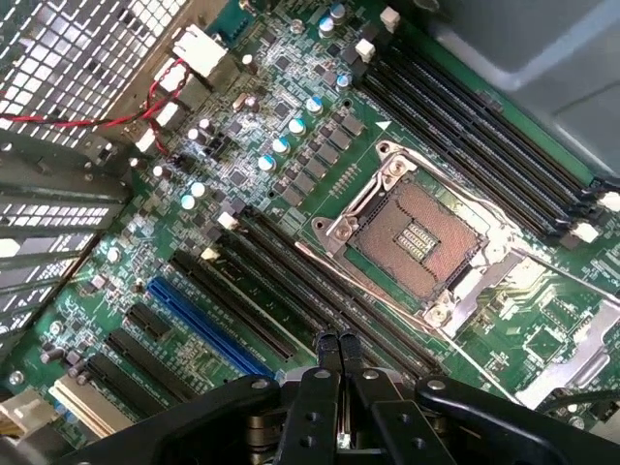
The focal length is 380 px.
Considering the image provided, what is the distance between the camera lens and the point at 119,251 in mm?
225

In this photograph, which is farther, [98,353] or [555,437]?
[98,353]

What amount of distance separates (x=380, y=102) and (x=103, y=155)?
5.93 inches

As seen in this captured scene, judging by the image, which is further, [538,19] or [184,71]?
[184,71]

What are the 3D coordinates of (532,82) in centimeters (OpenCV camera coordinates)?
(11.0, -7.6, 18.6)

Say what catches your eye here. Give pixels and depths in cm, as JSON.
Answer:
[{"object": "open socket", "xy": [412, 237], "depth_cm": 21.2}, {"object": "motherboard", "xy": [291, 173], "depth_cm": 21.6}]

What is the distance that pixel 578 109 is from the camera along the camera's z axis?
178mm

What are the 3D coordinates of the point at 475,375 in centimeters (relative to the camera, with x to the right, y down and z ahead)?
(9.3, 7.8, 21.3)

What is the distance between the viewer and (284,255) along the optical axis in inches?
8.54

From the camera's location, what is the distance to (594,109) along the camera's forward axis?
17.1 cm

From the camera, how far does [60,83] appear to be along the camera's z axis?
153mm

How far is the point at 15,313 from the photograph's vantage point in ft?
0.684

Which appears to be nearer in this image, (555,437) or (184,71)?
(555,437)

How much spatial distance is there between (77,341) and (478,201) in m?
0.249

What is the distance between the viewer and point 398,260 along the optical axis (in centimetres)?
21.2

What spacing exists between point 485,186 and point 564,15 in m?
0.084

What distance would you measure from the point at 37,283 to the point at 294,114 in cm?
16.9

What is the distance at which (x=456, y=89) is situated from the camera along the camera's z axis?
20.4cm
